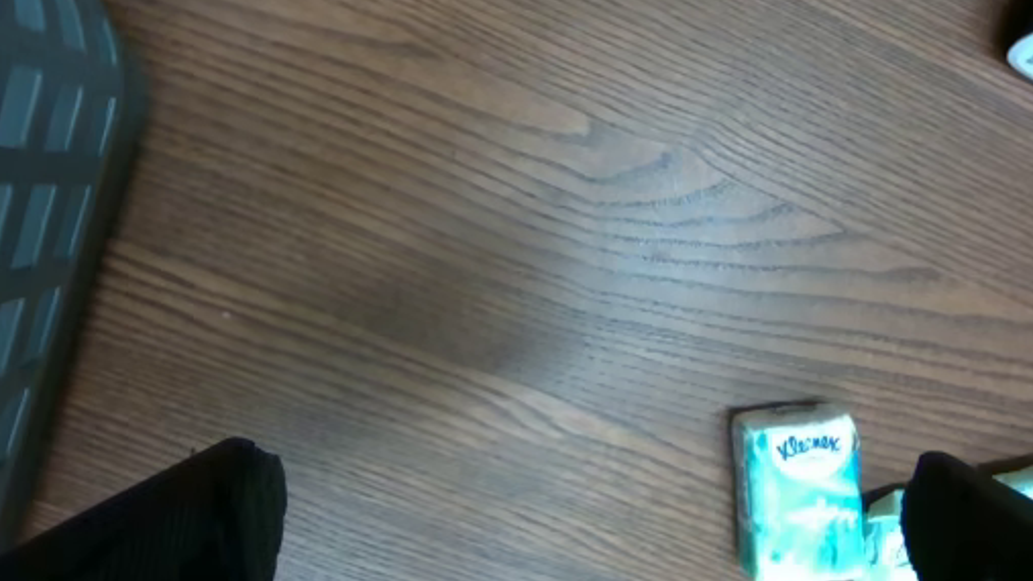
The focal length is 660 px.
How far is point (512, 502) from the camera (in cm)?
29.9
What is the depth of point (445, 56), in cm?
28.6
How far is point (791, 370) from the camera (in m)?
0.32
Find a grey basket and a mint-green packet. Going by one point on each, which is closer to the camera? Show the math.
Grey basket: at (39, 100), depth ~ 18.4 cm
Mint-green packet: at (795, 441), depth ~ 28.6 cm
Compare the depths: 18.4 < 28.6
Closer: grey basket
